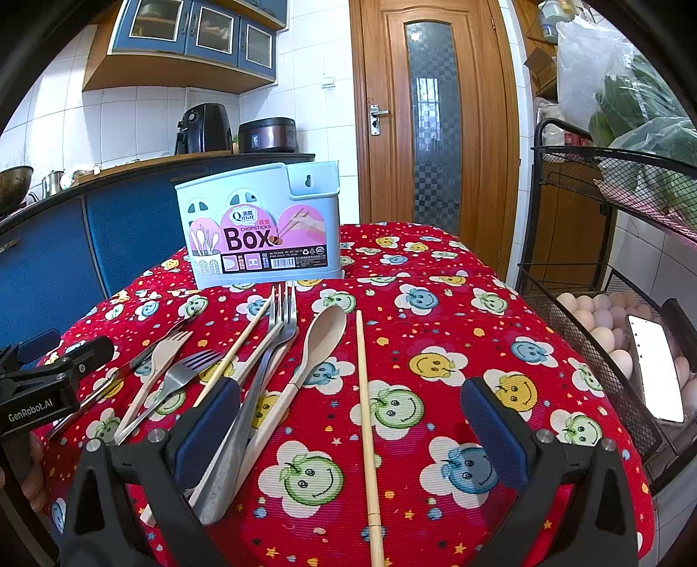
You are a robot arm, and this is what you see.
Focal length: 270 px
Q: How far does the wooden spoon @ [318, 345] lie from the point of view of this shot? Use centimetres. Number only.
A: 18.2
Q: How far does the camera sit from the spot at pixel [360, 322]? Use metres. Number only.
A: 0.202
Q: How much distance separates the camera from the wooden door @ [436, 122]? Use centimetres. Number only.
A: 108.2
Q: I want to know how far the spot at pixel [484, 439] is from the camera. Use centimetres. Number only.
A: 8.1
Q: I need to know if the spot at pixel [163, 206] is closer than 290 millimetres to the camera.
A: no
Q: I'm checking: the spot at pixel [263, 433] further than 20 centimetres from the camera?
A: no
